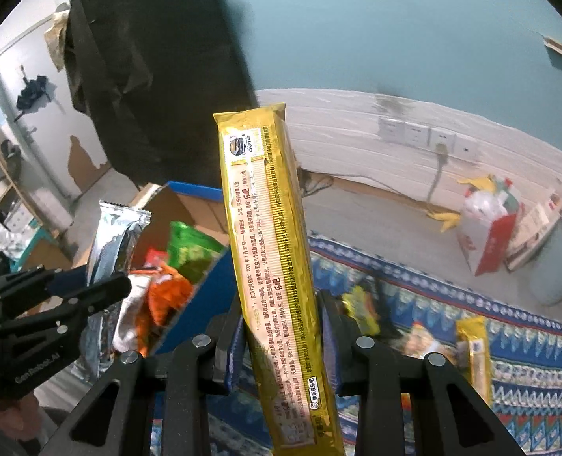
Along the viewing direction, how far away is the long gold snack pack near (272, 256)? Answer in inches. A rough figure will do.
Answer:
Around 4 in.
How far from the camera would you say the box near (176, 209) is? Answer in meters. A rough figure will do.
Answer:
Around 0.43 m.
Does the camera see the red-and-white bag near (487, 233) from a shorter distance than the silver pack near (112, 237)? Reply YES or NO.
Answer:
NO.
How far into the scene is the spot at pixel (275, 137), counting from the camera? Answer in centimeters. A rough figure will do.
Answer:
Around 10 cm.
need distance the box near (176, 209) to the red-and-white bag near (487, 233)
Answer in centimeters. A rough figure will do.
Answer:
Around 73 cm.
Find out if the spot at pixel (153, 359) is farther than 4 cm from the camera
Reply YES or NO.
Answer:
YES.
